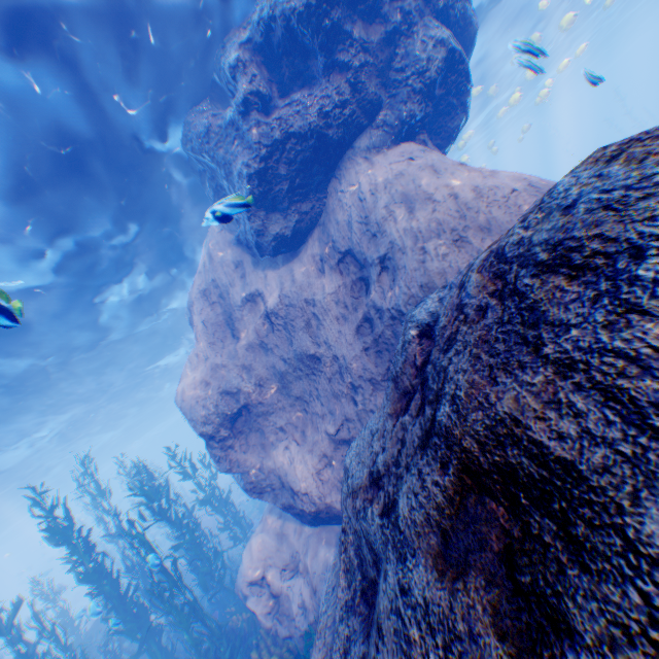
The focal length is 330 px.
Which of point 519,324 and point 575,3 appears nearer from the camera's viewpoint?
point 519,324

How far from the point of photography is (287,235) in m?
7.88

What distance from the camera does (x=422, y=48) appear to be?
21.6 feet

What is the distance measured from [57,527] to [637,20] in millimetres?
70132

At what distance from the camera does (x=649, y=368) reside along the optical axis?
3.51 ft

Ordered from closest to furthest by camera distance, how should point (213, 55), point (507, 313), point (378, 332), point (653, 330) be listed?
1. point (653, 330)
2. point (507, 313)
3. point (378, 332)
4. point (213, 55)

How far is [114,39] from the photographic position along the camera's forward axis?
6211 mm

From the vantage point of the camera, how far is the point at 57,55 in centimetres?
583

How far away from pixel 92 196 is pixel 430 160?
862 centimetres

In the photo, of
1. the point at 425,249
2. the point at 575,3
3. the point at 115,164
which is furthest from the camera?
the point at 575,3

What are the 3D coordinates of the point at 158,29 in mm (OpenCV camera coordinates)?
(-3406, -5964, 6547)

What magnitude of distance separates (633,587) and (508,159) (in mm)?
95505

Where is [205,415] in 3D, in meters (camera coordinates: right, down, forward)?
(-3.06, 2.12, 8.13)

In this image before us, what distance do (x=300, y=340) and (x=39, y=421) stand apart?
2061cm

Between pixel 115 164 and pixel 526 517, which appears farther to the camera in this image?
pixel 115 164

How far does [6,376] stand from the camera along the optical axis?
517 inches

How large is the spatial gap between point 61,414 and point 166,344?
731 centimetres

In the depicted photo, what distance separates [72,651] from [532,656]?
1323 cm

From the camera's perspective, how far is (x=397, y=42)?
666 centimetres

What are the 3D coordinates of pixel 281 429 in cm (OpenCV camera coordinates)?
(-118, 247, 812)

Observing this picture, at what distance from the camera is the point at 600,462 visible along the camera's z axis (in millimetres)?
1091

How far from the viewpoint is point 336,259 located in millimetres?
7508
